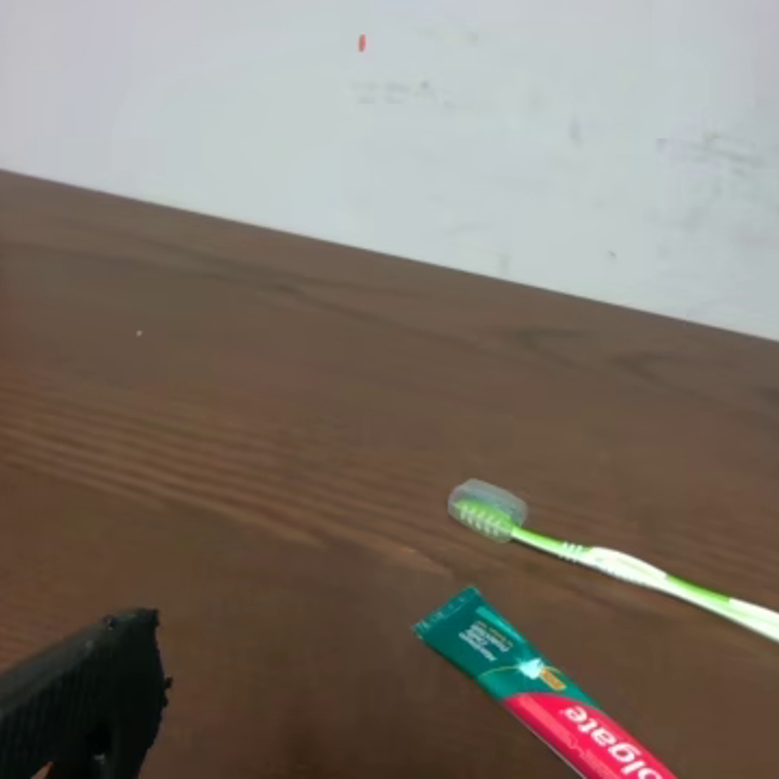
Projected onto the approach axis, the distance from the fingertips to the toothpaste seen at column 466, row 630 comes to 14.6 centimeters.
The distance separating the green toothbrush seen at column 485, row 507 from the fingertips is 26.0 centimeters.
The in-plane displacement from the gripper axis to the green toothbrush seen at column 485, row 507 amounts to 0.2 centimeters to the right and 13.6 centimeters down.
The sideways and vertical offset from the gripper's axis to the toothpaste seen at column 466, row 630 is 0.6 centimeters to the left and 14.5 centimeters down.
